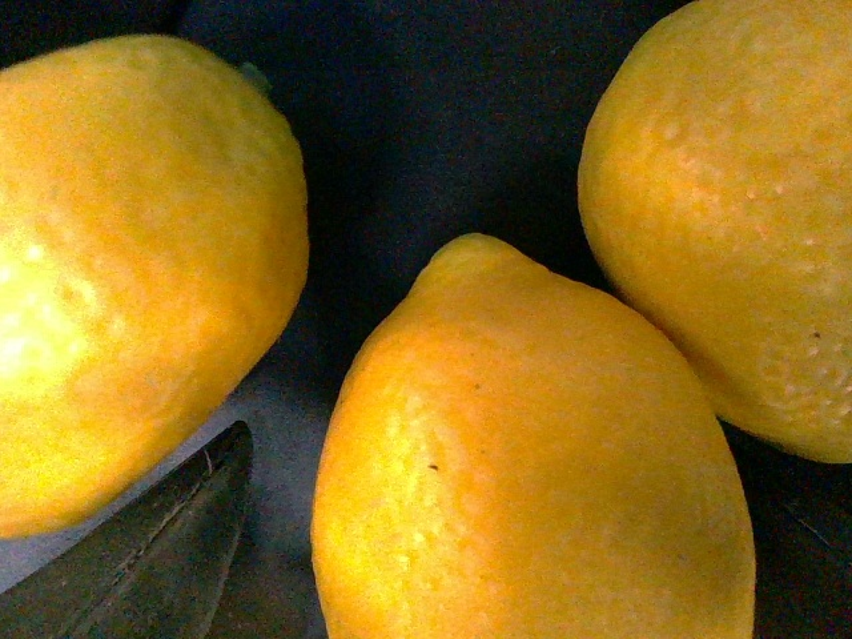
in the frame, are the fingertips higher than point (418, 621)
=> Yes.
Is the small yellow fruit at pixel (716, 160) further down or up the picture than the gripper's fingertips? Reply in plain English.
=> In the picture, the small yellow fruit at pixel (716, 160) appears further up.
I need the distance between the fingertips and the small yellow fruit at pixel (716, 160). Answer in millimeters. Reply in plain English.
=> The gap is 63 millimetres.
